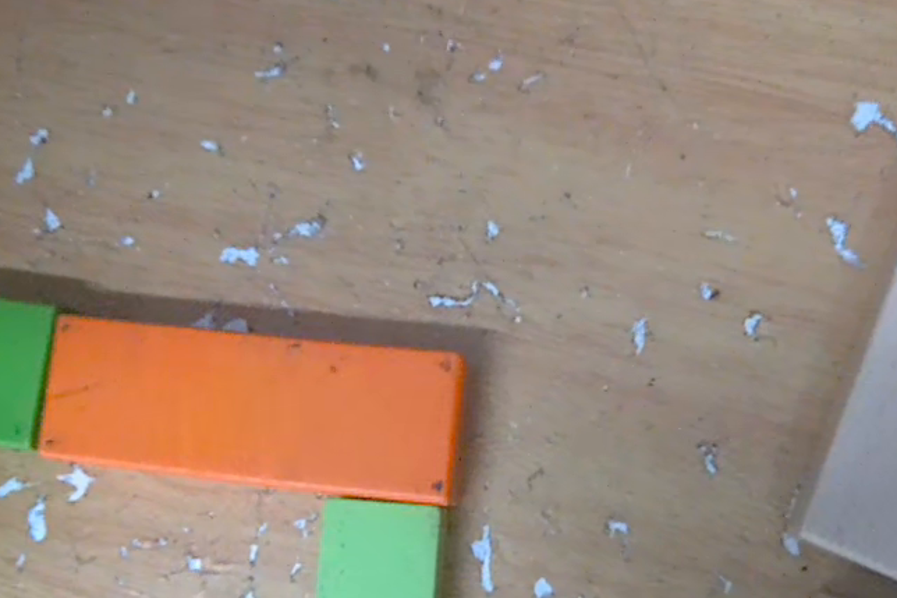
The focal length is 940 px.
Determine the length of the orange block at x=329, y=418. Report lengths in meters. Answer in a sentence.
I'd say 0.089 m.
